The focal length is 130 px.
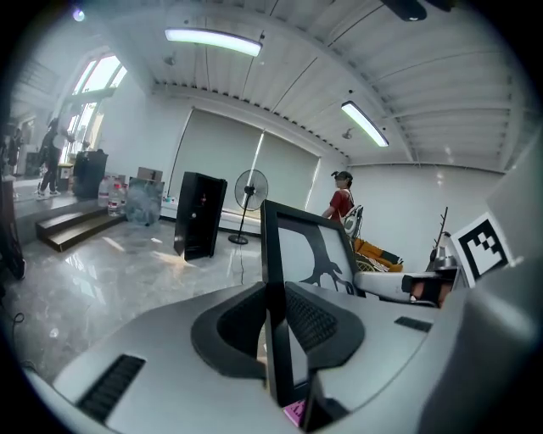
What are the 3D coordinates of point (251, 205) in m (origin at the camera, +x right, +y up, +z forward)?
(-0.435, 0.261, 2.519)

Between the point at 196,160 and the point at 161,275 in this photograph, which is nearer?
the point at 161,275

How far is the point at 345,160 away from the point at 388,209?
193.9 cm

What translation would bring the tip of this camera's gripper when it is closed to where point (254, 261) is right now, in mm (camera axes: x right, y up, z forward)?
(-312, -616, 1840)

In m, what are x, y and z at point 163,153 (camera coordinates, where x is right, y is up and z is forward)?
(-2.402, 1.439, 2.129)

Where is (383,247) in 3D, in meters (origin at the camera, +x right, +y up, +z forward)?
(2.614, -0.679, 2.514)

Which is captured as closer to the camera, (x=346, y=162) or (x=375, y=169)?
(x=375, y=169)

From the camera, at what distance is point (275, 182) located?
3245mm

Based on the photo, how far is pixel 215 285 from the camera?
119.0cm

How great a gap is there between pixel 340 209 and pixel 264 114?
104.29 inches

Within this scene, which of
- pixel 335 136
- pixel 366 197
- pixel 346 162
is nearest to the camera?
pixel 335 136

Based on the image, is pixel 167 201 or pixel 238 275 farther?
pixel 167 201

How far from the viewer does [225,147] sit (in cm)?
264.4

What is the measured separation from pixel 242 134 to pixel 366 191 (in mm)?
3581

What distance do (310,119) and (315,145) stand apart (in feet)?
2.66

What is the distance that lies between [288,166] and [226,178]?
5.252 feet

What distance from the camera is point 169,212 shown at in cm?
234.8

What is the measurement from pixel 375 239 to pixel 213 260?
3.53 meters

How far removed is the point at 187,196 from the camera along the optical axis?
1315 millimetres

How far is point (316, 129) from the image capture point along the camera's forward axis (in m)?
2.67

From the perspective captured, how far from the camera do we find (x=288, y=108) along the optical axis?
2.20 metres

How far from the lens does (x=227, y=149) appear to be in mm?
2676

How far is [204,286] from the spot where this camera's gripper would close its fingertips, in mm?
1377

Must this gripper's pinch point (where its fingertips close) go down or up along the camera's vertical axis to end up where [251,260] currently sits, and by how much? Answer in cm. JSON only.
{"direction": "down", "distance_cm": 60.1}

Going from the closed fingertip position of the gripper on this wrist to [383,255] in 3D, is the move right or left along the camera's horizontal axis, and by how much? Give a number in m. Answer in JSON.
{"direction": "right", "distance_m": 2.381}

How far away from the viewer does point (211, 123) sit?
239.6 centimetres

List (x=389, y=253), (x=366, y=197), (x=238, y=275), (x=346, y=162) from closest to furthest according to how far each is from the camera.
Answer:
1. (x=238, y=275)
2. (x=389, y=253)
3. (x=366, y=197)
4. (x=346, y=162)
